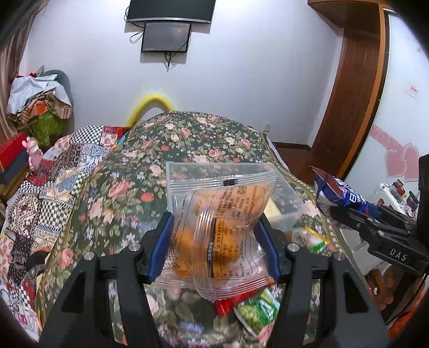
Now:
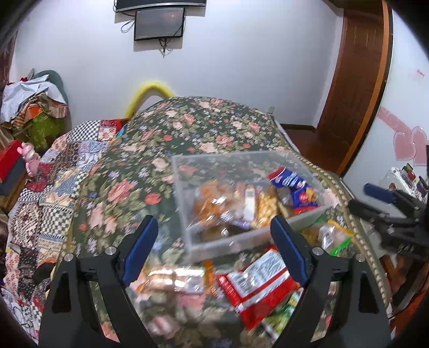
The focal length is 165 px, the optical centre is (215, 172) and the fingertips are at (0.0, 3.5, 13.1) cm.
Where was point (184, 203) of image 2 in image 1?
[174, 203]
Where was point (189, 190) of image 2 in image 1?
[180, 193]
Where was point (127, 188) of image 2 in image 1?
[126, 187]
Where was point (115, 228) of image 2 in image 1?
[112, 219]
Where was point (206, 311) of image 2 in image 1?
[183, 295]
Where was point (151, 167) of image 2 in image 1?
[148, 172]
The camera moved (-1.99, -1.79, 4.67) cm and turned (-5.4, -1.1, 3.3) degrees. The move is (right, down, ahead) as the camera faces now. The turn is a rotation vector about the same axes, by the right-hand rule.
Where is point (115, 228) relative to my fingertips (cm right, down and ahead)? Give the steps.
In image 1: (112, 219)
Lens distortion: large, but it mostly cancels out here
Corrected for the turn = (112, 219) rotated by (5.4, 1.1, -3.3) degrees = (121, 208)
Shift in y = 208 - 228 = -20 px
Pixels from centre = 208 - 172 = 36 px
Depth = (focal length * move down - pixels from centre * move ahead) / shift = (165 * (-1.79) - 36 * 4.67) / (-20) = (-295.35 - 168.12) / (-20) = -463.47 / (-20) = 23.2 cm
Right of the camera: about -17.1 cm
Down from the camera: about 9.5 cm
Offset = (right, down, depth) - fingertips = (-17.1, 9.5, 23.2) - (0.0, 3.5, 13.1) = (-17.1, 6.0, 10.1) cm
If I closed now, would that point be between the fingertips? no
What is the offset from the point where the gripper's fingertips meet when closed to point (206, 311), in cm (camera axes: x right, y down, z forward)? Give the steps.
In image 1: (183, 295)
Lens distortion: too large to triangulate
Depth: about 15.9 cm
Right of the camera: about -1.2 cm
Down from the camera: about 18.1 cm
Offset = (right, down, depth) - fingertips = (-1.2, 18.1, 15.9) - (0.0, 3.5, 13.1) = (-1.2, 14.6, 2.8) cm
If I closed now, would that point be between the fingertips? no
